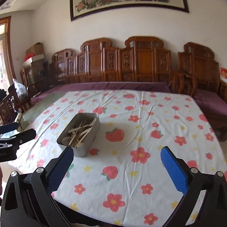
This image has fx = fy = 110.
1. Range to pixel <40, 63>?
a. 92.9 inches
b. 63.2 inches
b.
2. Quick one: depth of the utensils at <79, 133>?
a. 32.9 inches
b. 17.1 inches
b.
3. what depth is pixel <130, 171> at
a. 43.9 inches
b. 6.0 inches
c. 11.6 inches
d. 22.6 inches
c.
4. Pixel <74, 107> farther than pixel <200, 139> by?
a. 13.7 inches
b. 29.4 inches
a.
5. Could you figure out which of pixel <125, 49> and pixel <79, 126> is farther away?
a. pixel <125, 49>
b. pixel <79, 126>
a.
6. What's the camera's distance to pixel <115, 171>?
a. 3.4 inches
b. 6.3 inches
c. 11.9 inches
c.
